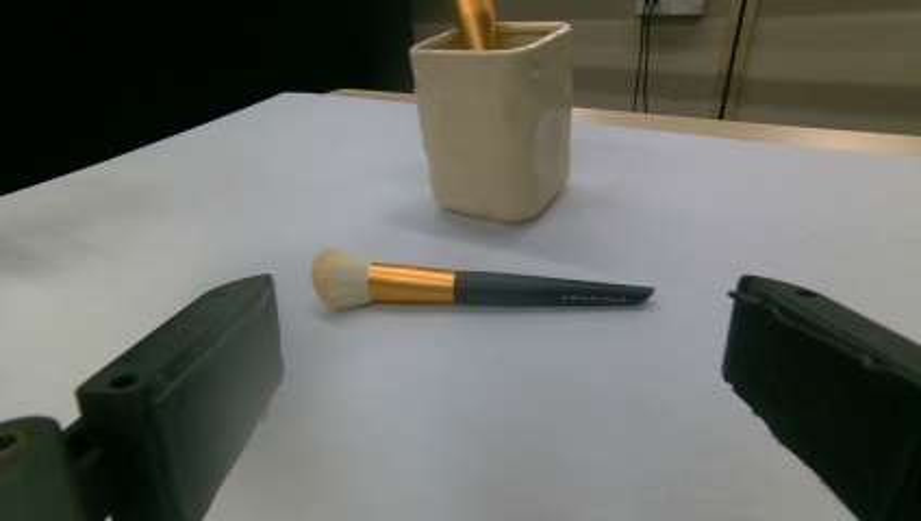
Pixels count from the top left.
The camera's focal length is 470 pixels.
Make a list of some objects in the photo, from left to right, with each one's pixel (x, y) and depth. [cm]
1. makeup brush: [342, 281], 24.6 cm
2. beige ceramic cup: [494, 122], 26.6 cm

